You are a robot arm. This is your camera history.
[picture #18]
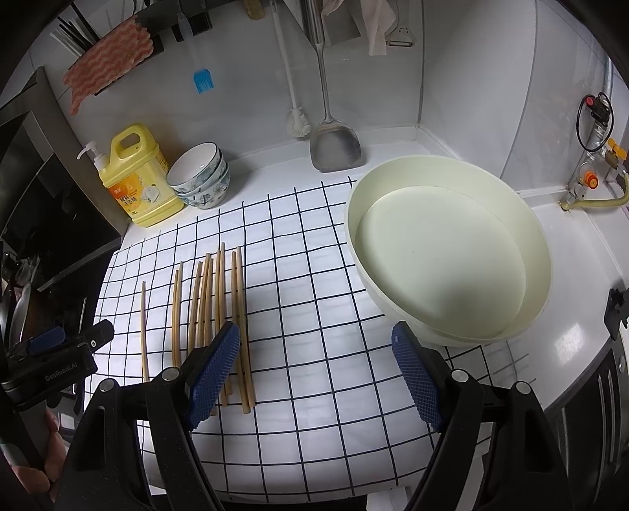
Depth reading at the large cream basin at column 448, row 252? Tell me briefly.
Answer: Maybe 0.29 m.
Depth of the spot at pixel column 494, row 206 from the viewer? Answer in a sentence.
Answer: That's 0.30 m.
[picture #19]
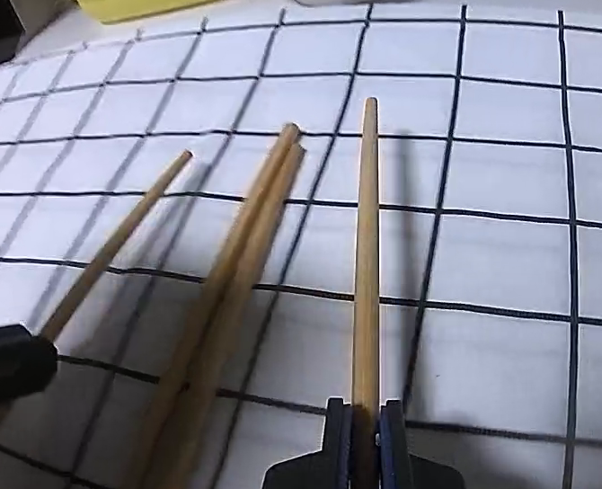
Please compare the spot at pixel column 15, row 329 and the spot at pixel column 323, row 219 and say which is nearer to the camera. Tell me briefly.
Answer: the spot at pixel column 15, row 329
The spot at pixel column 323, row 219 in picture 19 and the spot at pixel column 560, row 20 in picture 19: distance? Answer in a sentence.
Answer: The distance is about 0.16 m.
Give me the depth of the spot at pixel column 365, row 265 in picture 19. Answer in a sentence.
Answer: It's about 0.15 m away.
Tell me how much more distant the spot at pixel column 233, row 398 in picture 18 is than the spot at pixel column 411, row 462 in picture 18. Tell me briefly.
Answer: by 0.07 m
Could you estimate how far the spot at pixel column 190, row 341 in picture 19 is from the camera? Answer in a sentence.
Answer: That's 0.17 m.
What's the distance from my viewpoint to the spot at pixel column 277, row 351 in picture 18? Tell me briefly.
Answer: Looks like 0.28 m.
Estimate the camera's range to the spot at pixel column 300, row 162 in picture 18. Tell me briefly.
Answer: Roughly 0.48 m.
